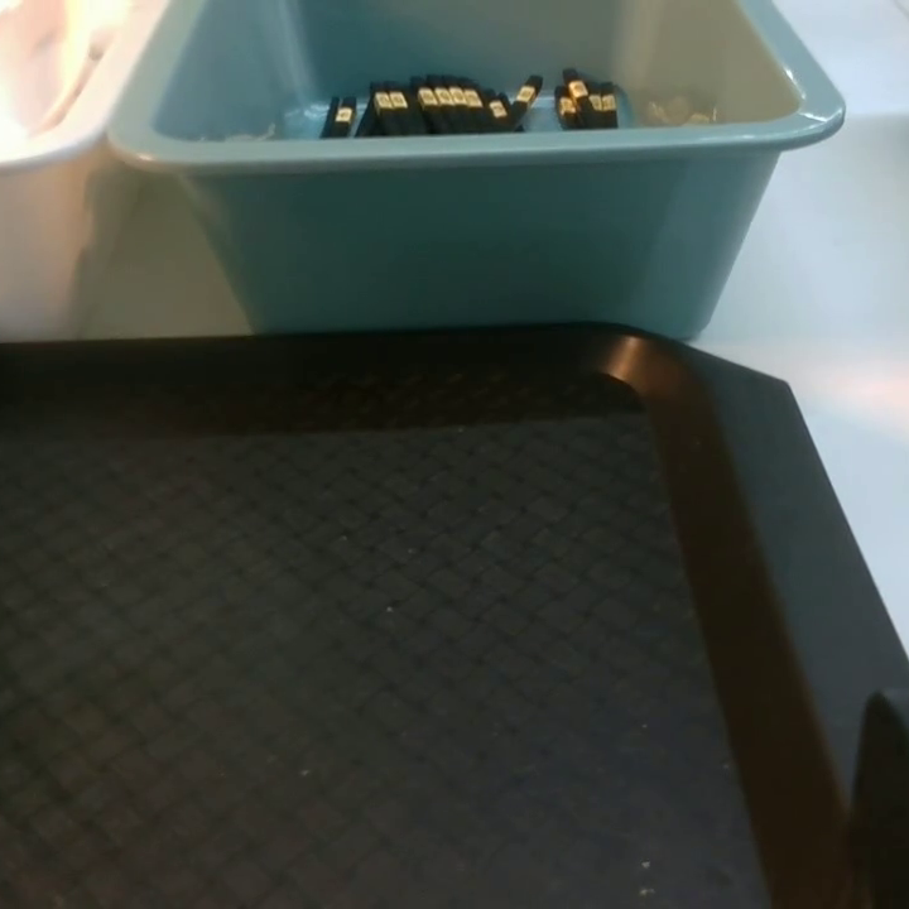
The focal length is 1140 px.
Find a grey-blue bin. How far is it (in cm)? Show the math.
Location: (539, 225)
Endpoints: (145, 168), (773, 168)
Size in the image = 773 - 145 = 628 px
Physical size ~ 18.9 cm
Distance = focal length * physical size / size in the image = 1140 * 18.9 / 628 = 34.3 cm
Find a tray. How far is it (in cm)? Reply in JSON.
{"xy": [253, 620], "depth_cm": 30.5}
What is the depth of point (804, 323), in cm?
43.6
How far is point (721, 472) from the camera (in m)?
0.33
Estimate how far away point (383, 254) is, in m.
0.37
